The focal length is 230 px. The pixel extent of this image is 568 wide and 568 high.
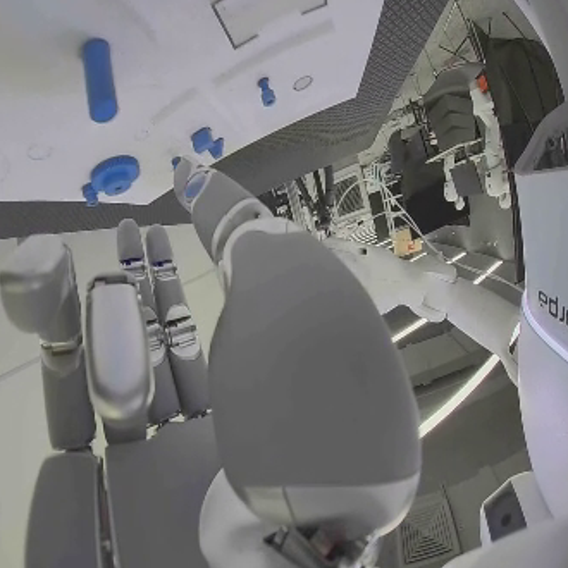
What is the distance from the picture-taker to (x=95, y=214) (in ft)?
1.010

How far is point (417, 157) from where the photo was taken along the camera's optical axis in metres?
1.901

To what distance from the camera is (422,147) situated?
5.877ft

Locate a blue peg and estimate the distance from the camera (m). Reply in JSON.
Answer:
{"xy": [98, 78], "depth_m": 0.075}

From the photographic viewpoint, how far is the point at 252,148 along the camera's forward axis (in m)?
0.365

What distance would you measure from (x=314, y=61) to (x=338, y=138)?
11.85 inches

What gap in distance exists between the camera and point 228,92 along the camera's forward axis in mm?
191

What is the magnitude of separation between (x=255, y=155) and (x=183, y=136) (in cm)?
19.2

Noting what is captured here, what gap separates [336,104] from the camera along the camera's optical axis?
31.0 cm

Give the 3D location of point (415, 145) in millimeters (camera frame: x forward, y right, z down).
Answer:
(1851, 1246, -967)

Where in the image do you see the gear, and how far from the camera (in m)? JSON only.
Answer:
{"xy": [112, 178], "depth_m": 0.207}

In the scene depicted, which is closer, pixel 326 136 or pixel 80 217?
pixel 80 217

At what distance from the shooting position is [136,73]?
0.118 meters

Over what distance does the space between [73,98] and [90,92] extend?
0.062 meters

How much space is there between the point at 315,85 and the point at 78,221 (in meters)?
0.415

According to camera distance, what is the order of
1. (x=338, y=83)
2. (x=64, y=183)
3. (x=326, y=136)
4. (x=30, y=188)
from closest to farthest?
(x=30, y=188) → (x=64, y=183) → (x=338, y=83) → (x=326, y=136)

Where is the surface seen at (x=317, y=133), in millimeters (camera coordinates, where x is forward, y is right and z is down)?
(407, 72, -224)

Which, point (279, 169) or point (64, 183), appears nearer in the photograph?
point (64, 183)

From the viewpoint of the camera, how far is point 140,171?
0.257m
